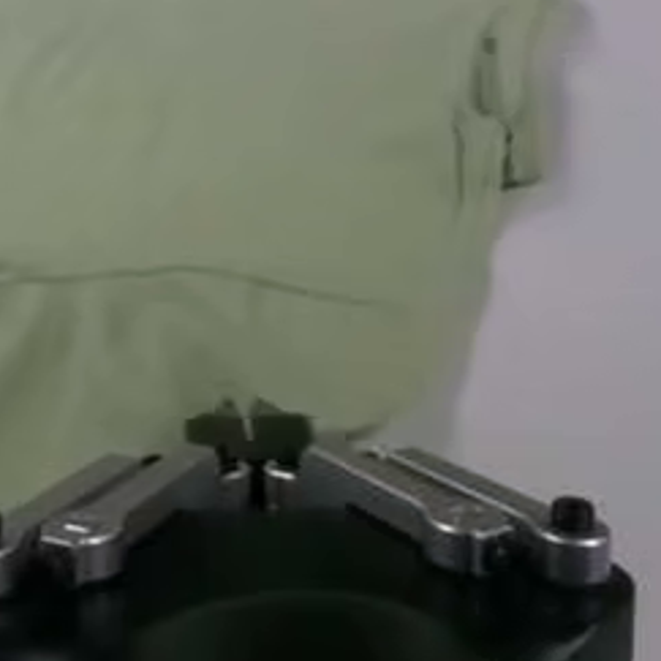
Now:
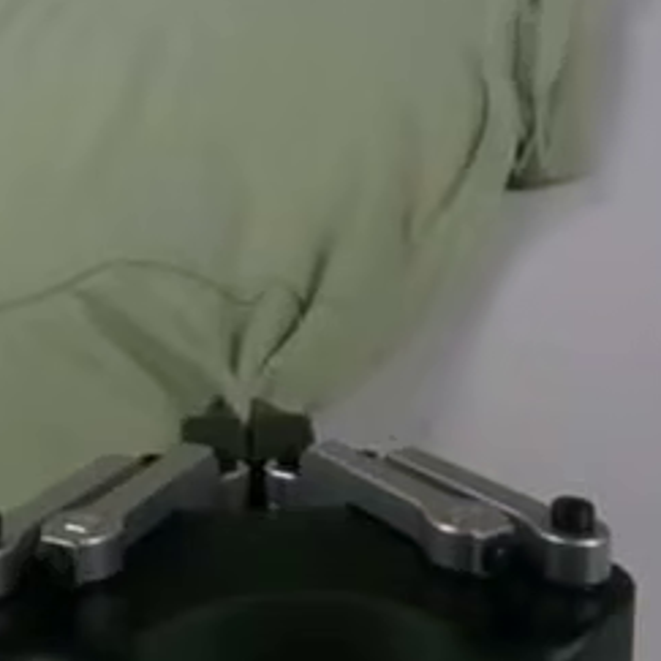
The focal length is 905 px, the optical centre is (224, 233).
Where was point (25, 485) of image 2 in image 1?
[17, 511]
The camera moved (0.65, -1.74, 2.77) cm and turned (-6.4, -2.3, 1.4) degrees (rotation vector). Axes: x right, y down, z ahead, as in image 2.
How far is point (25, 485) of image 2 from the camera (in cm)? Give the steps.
In image 1: (17, 511)
Lens distortion: small
With the camera's turn undone = (17, 511) rotated by (6.4, 2.3, -1.4) degrees = (65, 406)
Shift in y = 406 - 485 = -79 px
Pixels from centre = 406 - 233 = 173 px
Depth = (focal length * move down - pixels from centre * move ahead) / shift = (905 * (-1.74) - 173 * 2.77) / (-79) = (-1574.7 - 479.21) / (-79) = -2053.91 / (-79) = 26.0 cm
